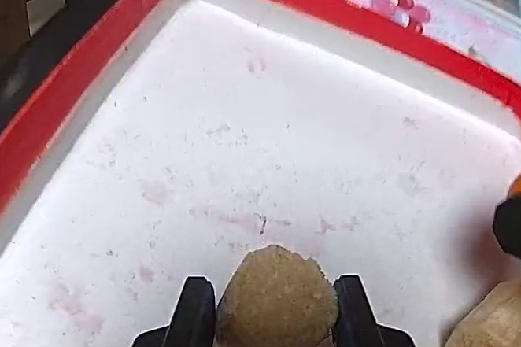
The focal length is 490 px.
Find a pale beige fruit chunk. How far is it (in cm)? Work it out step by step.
Pixel: (279, 304)
Edge pixels: (224, 293), (324, 338)
Span in the image = sqrt((324 - 224)^2 + (338 - 293)^2) = 110 px
Actual span: about 2.6 cm
Depth = focal length * actual span / span in the image = 490 * 2.6 / 110 = 11.6 cm
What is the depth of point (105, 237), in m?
0.154
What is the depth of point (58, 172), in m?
0.163
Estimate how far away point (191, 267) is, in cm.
15.4
